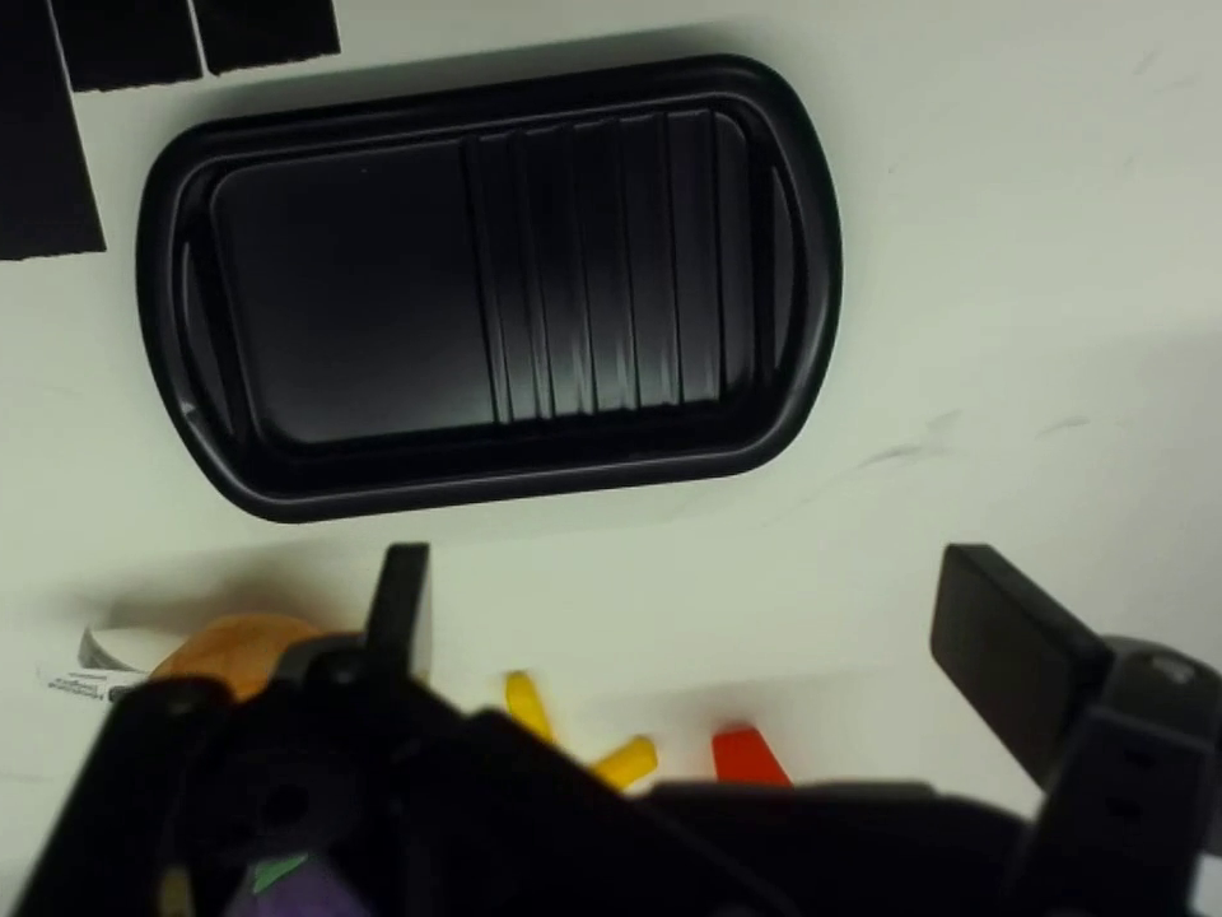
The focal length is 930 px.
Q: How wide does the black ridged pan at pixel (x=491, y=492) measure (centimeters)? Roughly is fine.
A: 15
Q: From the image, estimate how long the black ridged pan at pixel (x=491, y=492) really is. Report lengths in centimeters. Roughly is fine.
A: 26
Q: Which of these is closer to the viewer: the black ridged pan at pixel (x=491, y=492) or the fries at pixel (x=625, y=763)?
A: black ridged pan
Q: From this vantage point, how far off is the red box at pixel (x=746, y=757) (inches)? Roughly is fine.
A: 17
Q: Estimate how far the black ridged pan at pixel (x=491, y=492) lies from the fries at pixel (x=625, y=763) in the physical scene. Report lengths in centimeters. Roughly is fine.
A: 16
